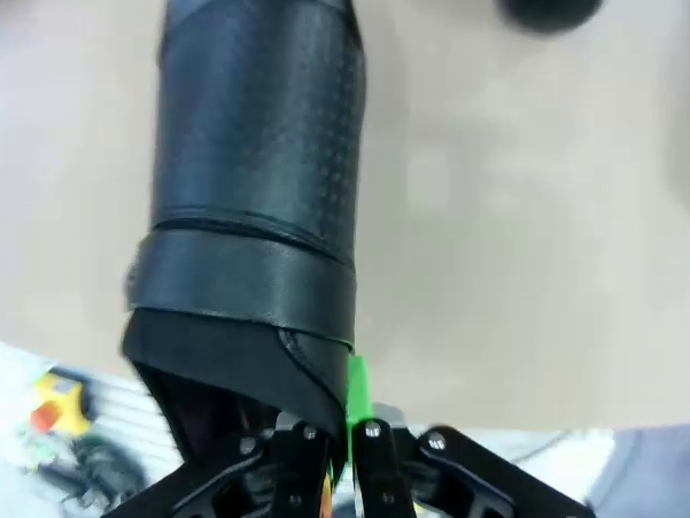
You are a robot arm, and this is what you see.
<question>Tell me the distance between the surface at x=64, y=284 and the surface at x=208, y=116.</question>
<answer>308 mm</answer>
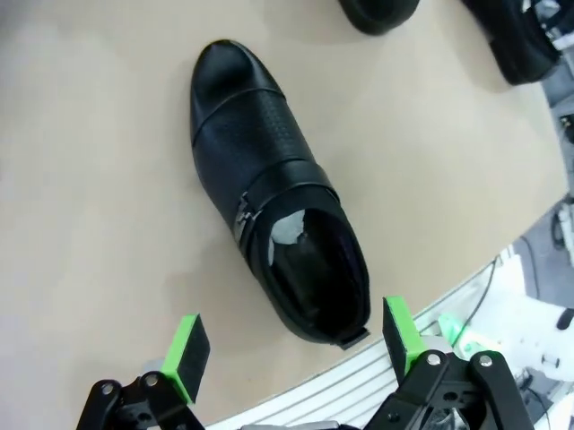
<question>Tell me the distance between the surface at x=421, y=17 and the surface at x=184, y=135.</question>
<answer>331 mm</answer>
